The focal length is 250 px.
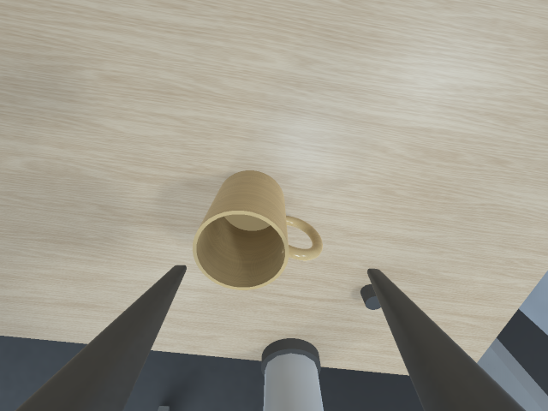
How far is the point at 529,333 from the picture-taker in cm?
153.8

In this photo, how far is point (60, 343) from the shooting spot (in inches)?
62.36

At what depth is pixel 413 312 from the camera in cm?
11.2

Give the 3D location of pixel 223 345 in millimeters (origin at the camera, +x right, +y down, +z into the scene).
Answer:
(-76, 213, 386)

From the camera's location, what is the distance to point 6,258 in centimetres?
31.7

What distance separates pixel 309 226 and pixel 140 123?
0.195 metres

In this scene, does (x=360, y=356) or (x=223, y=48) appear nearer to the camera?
(x=223, y=48)

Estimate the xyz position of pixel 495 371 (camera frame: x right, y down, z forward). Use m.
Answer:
(1.130, 0.846, 1.296)

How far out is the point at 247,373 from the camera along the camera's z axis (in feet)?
5.607

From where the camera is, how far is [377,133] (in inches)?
9.90

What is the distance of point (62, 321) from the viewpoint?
0.364 m

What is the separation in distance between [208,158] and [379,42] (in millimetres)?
189

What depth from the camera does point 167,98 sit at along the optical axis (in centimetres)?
23.8

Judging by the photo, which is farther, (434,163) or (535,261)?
(535,261)

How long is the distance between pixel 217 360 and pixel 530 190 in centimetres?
182.6

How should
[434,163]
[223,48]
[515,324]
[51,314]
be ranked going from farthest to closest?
[515,324], [51,314], [434,163], [223,48]

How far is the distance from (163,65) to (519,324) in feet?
7.130
